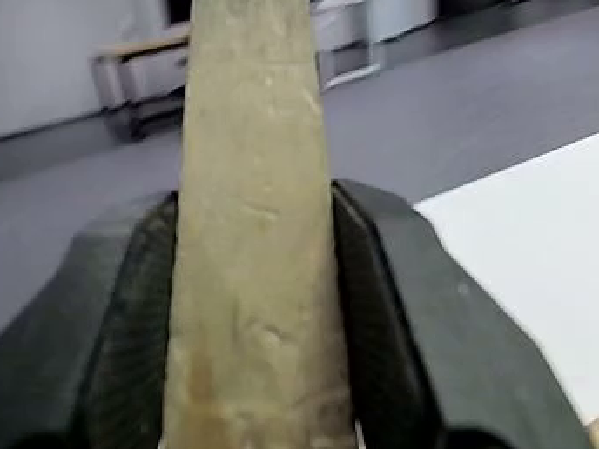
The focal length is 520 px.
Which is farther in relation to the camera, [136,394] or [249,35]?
[249,35]

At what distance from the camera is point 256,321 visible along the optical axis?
7.9 cm

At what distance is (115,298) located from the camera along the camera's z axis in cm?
6.2

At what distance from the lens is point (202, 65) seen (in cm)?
10.2

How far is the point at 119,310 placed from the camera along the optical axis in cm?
6.3

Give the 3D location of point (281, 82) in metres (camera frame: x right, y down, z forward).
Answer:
(-0.003, -0.027, 0.100)

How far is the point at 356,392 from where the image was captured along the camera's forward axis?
7.8cm

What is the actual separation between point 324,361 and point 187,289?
0.02 metres

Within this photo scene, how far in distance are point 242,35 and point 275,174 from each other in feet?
0.12

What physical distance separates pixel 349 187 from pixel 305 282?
1.8 cm

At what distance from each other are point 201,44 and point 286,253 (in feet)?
0.17

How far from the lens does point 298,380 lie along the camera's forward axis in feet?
0.25

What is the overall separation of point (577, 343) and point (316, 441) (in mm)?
353

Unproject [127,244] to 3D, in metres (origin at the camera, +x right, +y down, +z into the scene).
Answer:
(-0.023, 0.003, 0.069)

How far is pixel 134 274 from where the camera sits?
0.07 meters

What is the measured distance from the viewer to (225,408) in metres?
0.07

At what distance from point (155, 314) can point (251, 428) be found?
20mm

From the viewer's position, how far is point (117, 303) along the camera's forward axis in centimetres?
6.2

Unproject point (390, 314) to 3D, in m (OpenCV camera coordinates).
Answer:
(0.010, 0.010, 0.066)
